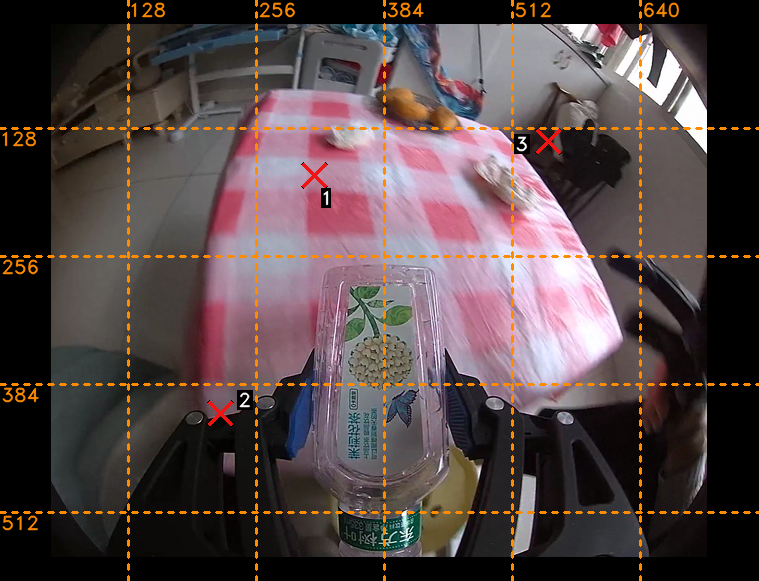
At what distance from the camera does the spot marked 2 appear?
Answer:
117 mm
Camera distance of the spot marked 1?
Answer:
226 mm
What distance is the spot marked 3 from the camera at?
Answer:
1085 mm
